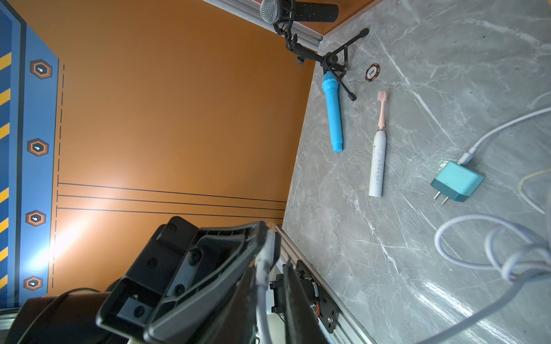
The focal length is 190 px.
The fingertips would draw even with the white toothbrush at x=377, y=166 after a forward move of 0.309 m.
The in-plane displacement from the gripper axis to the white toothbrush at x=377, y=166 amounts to 0.227 m right and 0.094 m down.
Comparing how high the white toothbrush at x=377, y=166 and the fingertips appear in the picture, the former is higher.
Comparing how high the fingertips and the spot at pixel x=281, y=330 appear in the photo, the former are higher.
